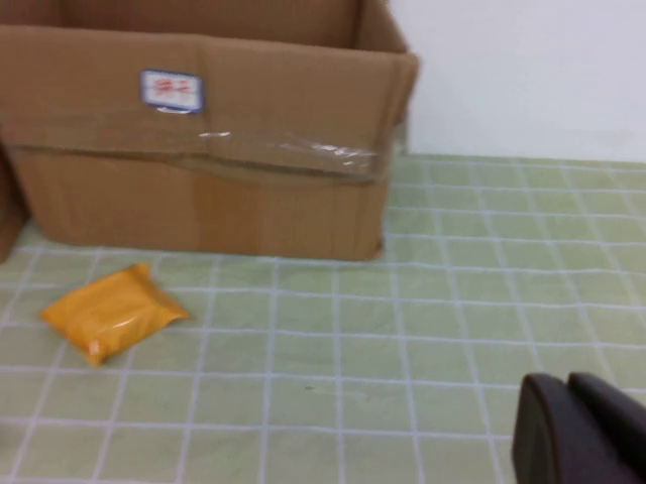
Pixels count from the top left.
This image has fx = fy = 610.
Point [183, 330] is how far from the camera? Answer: Roughly 0.458 metres
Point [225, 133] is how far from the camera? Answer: Roughly 0.427 metres
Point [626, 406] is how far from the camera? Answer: Roughly 0.100 metres
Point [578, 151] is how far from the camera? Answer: Roughly 0.673 metres
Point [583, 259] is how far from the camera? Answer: Roughly 0.547 metres
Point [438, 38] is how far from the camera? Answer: Roughly 0.594 metres
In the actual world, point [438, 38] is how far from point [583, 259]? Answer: Roughly 0.249 metres
